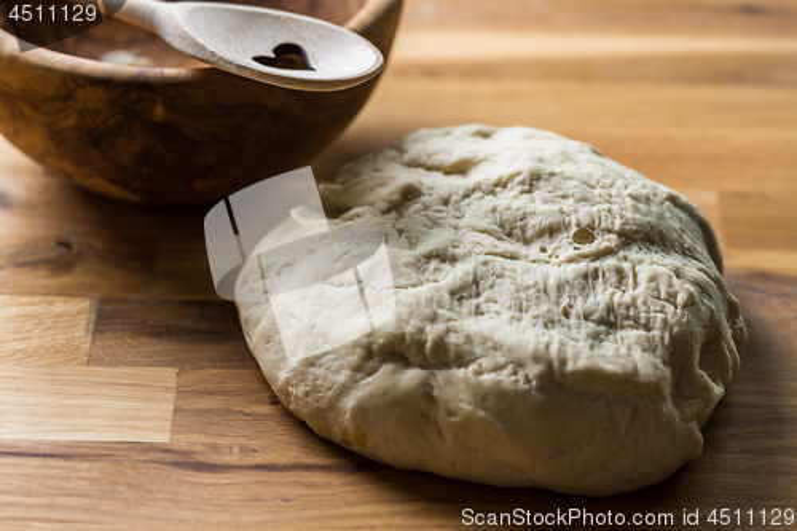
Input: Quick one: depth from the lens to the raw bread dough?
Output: 46.0 cm
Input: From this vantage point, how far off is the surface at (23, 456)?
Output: 46.8 cm
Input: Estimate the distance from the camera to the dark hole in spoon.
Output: 54.1 cm
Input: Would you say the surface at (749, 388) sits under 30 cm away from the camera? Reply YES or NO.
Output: NO
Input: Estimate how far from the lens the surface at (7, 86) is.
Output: 50.0 cm
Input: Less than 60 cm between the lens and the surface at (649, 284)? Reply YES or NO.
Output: YES
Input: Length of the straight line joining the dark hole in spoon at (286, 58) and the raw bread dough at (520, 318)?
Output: 18.5 cm
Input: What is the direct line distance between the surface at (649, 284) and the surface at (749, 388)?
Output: 8.7 cm
